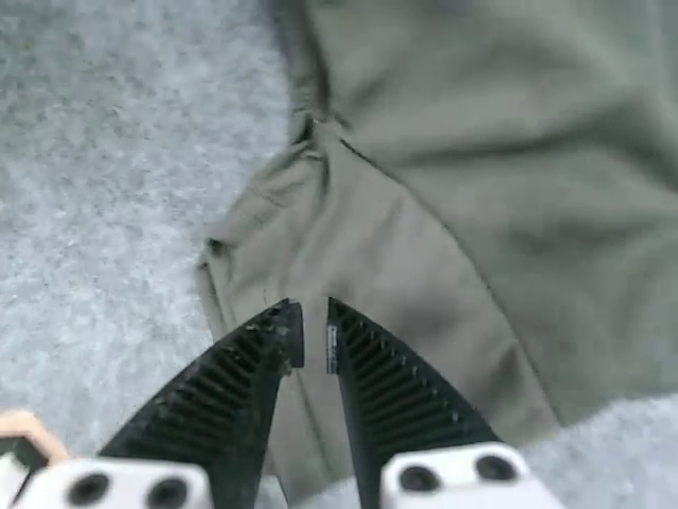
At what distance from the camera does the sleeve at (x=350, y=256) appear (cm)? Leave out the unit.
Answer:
15.9
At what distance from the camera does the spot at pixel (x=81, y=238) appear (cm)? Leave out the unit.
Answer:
14.8
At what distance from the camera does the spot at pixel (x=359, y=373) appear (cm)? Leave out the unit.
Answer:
10.2
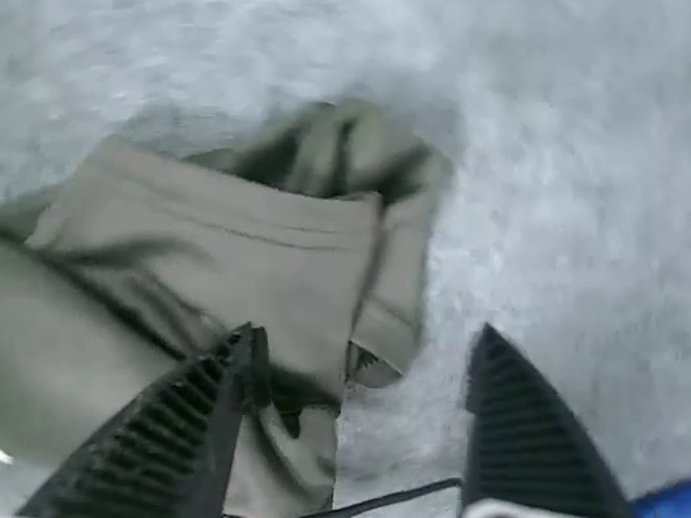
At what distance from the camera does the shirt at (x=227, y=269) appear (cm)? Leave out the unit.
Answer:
21.3
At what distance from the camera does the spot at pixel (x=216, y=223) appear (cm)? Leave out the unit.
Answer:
20.5
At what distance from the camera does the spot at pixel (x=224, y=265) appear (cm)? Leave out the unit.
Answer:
21.2
